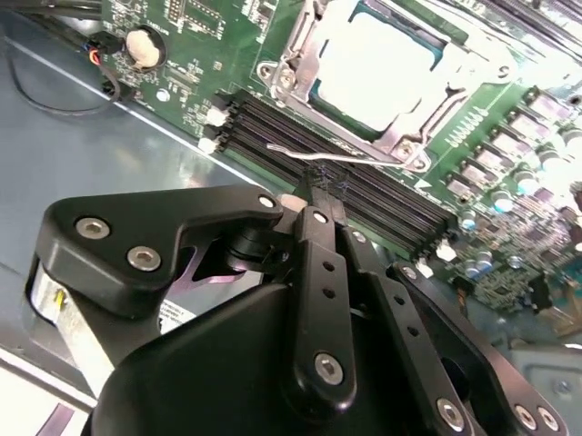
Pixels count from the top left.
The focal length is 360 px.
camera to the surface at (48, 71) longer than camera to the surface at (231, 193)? yep
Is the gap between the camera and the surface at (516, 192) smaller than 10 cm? nope
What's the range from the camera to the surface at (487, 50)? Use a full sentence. The depth of the surface at (487, 50) is 14.7 cm.
